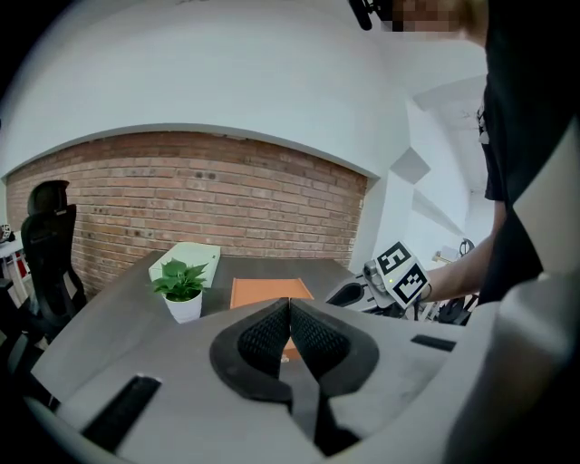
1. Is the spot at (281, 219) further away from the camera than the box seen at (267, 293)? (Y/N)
Y.
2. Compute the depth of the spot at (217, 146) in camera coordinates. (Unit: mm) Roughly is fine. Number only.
627
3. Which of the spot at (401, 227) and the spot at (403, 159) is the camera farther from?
spot at (401, 227)
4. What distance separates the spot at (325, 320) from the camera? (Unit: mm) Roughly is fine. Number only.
66
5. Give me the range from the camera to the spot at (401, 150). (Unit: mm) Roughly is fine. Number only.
679
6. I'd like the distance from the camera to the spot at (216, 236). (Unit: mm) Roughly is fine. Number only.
735
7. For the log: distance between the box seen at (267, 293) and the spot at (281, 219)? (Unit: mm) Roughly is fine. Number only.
511
